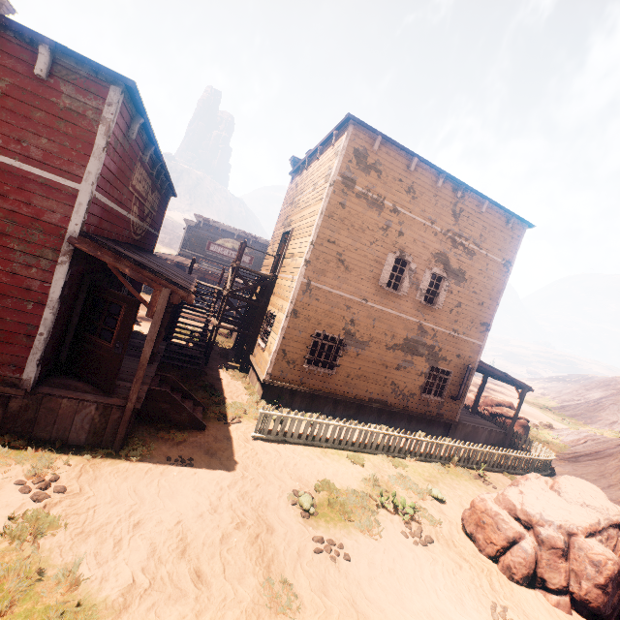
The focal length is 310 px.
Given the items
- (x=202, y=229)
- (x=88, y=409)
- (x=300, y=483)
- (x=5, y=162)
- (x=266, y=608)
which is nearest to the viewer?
(x=266, y=608)

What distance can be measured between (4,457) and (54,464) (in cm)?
77

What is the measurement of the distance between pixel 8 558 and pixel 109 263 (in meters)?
4.56

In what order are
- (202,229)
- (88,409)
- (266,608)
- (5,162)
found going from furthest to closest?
(202,229) > (88,409) > (5,162) > (266,608)

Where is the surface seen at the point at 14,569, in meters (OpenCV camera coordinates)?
(-3.60, 3.15, 3.77)

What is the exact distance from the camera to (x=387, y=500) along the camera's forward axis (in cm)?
793

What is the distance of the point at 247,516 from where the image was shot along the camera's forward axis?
236 inches

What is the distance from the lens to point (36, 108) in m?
5.44

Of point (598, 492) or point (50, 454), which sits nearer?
point (50, 454)

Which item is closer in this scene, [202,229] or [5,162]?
[5,162]

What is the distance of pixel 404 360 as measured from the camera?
13.7 metres

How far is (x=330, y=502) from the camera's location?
7.14 metres

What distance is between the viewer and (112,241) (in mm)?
7473

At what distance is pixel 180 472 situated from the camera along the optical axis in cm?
661

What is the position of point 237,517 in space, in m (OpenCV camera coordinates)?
(-1.37, 3.93, 5.87)

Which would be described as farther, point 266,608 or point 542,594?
point 542,594

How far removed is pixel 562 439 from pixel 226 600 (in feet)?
95.6

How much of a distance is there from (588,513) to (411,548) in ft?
14.4

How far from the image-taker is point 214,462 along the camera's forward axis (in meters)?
7.32

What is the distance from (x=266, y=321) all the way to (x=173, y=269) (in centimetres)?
518

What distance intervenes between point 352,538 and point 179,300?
621 cm

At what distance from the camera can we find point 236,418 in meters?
9.98

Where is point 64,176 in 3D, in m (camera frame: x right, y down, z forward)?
(-4.51, -2.45, 5.70)
